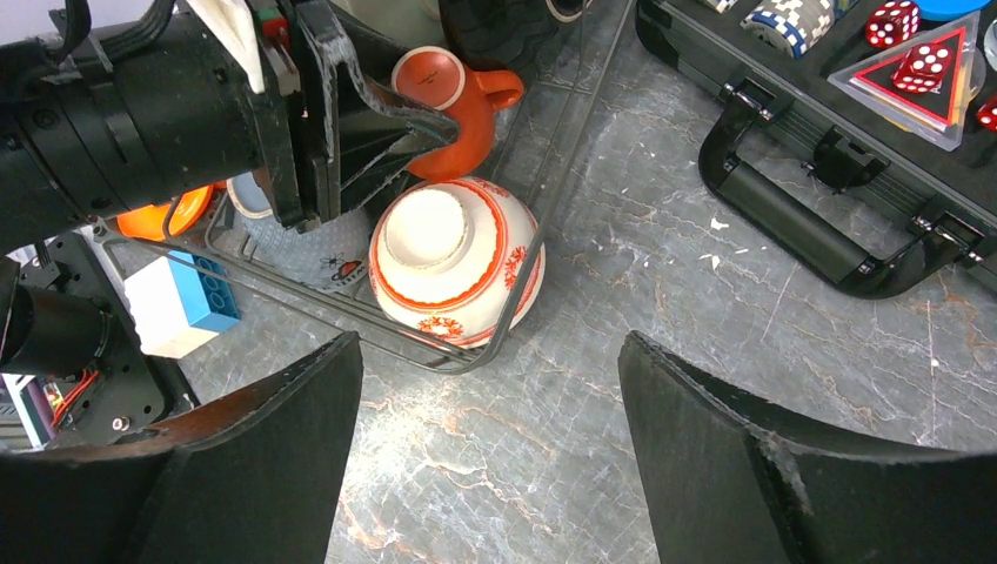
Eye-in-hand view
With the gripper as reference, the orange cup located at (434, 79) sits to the left.
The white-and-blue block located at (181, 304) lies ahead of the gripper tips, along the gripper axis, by 13.5 centimetres.
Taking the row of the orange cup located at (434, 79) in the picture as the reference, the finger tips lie below it.
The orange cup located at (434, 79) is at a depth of 25.5 centimetres.
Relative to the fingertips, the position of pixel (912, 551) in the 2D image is lower.
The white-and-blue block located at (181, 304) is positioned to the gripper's left.
